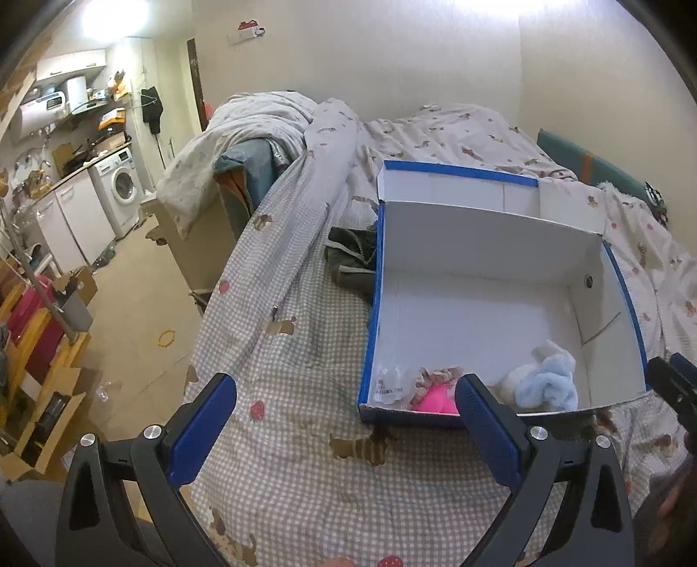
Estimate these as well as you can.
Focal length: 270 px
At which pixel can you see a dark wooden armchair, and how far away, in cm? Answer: I can't find the dark wooden armchair in this picture.
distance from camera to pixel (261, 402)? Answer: 29.3 cm, roughly.
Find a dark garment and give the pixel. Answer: (353, 257)
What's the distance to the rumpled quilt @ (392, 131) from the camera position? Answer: The camera is 108.6 cm from the rumpled quilt @ (392, 131).
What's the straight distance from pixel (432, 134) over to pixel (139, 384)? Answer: About 169.4 cm.
